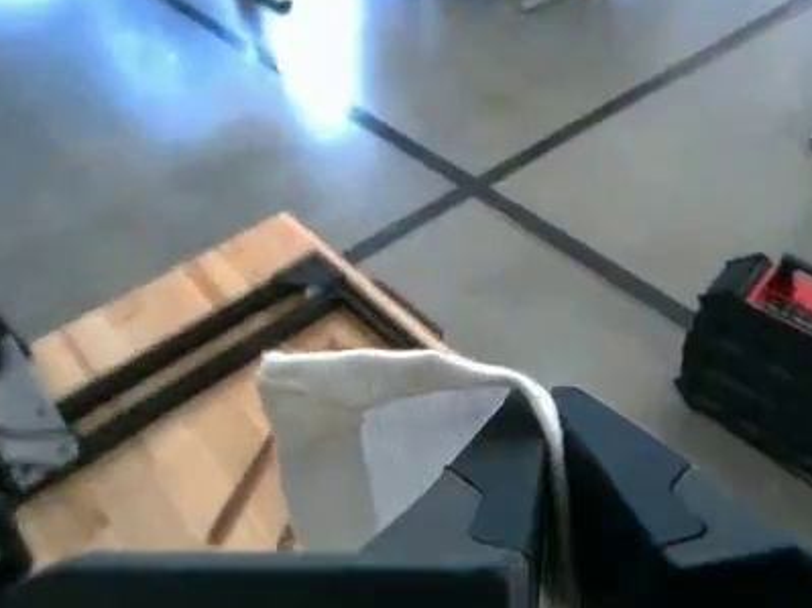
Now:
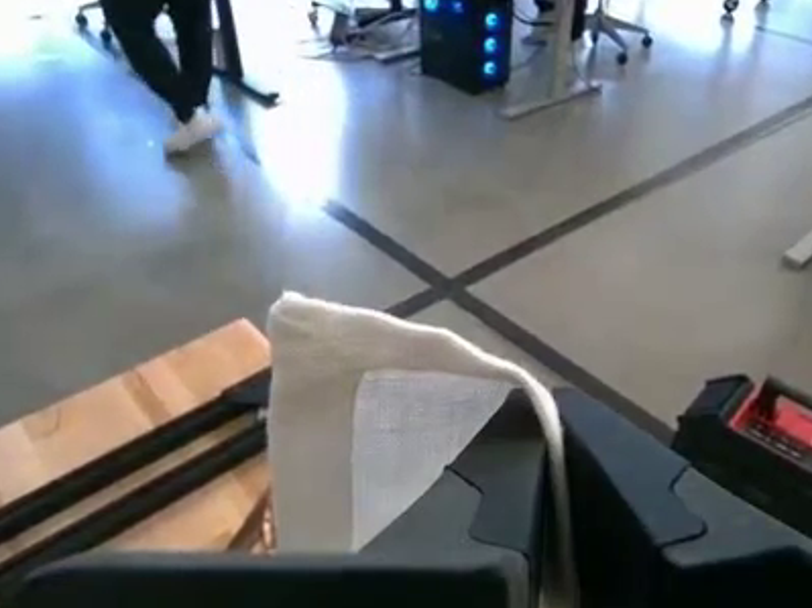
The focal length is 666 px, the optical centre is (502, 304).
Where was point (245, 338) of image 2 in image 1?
[288, 230]
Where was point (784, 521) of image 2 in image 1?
[799, 389]
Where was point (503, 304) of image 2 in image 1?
[529, 200]
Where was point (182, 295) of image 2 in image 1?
[219, 208]
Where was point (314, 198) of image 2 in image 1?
[337, 104]
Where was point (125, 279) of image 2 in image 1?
[163, 195]
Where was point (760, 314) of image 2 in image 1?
[785, 198]
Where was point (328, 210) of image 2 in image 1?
[352, 116]
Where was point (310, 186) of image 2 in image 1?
[331, 92]
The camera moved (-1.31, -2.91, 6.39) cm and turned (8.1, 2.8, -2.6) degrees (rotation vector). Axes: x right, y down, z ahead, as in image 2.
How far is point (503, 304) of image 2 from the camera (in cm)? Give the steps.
Same point in image 1: (529, 200)
Lens distortion: small
Corrected for the turn = (529, 200) rotated by (-8.1, -2.8, 2.6) degrees = (499, 296)
Shift in y = 296 - 304 = -8 px, too small to triangulate
Depth by eye: about 217.7 cm
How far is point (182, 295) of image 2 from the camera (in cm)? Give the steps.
Same point in image 1: (219, 208)
Lens distortion: small
Corrected for the turn = (219, 208) rotated by (-8.1, -2.8, 2.6) degrees = (186, 288)
Shift in y = 288 - 295 = -7 px, too small to triangulate
Depth by eye: about 217.1 cm
